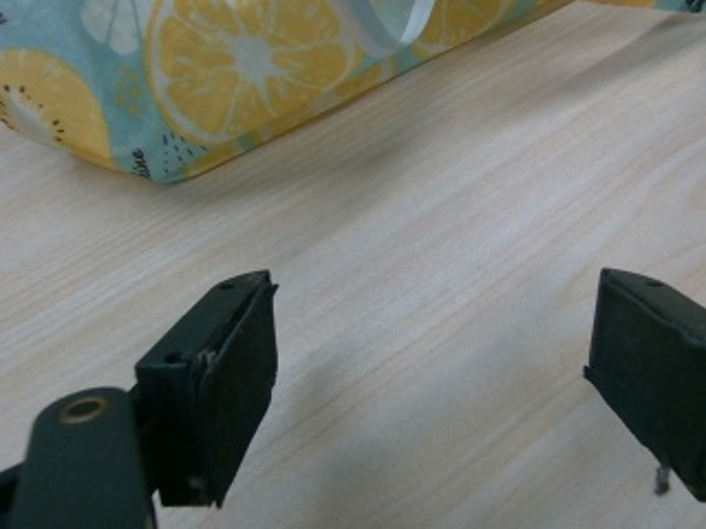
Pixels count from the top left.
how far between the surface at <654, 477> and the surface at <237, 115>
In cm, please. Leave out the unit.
13.7

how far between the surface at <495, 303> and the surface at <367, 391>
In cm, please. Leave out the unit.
4.1

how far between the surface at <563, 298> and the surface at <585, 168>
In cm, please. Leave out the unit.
4.4

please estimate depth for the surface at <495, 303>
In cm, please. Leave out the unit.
12.6

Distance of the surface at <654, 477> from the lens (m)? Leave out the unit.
0.105

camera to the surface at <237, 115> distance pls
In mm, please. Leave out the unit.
130

